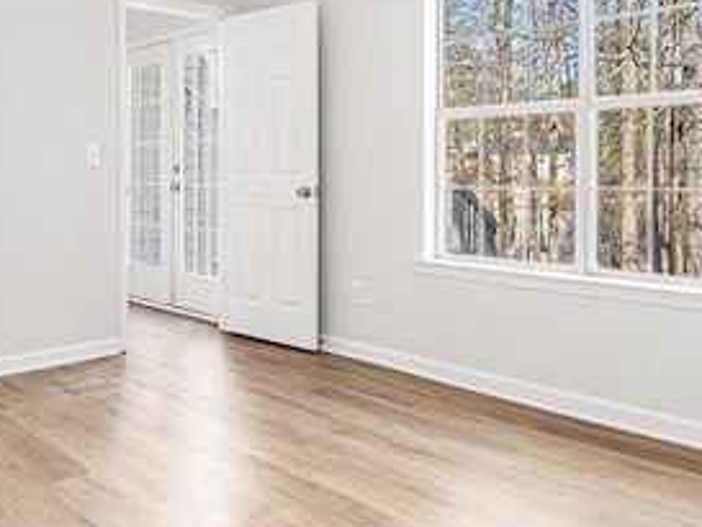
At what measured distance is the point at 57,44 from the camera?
173 inches

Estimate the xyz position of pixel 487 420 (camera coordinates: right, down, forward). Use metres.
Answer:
(0.56, 0.66, 3.81)

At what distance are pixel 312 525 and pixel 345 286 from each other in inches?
92.0

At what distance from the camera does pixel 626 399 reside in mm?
3740

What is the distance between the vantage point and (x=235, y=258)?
5.39 metres

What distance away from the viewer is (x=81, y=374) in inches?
173

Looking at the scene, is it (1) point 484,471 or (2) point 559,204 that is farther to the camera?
(2) point 559,204

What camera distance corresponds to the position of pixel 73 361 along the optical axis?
459 cm

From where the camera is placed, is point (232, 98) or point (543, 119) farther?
point (232, 98)

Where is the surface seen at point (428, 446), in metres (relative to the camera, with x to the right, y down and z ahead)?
(0.28, 0.70, 3.44)

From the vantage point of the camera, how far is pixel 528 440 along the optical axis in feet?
11.6

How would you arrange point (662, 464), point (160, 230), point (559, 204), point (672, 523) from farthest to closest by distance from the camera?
point (160, 230) > point (559, 204) > point (662, 464) > point (672, 523)

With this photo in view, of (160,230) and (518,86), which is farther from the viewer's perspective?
(160,230)

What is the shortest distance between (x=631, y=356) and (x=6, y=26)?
3340 mm

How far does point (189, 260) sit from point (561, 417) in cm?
330

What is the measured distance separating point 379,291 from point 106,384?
4.99 ft

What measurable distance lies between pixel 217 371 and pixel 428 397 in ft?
3.73

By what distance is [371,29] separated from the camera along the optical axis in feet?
15.1

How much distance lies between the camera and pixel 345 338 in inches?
194

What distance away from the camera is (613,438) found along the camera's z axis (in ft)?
11.9

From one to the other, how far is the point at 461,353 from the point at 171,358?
1.62 m

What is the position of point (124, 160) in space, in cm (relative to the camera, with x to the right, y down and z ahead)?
(-129, -59, 474)

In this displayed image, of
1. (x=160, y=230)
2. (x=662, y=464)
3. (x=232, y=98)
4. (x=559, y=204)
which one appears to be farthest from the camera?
(x=160, y=230)
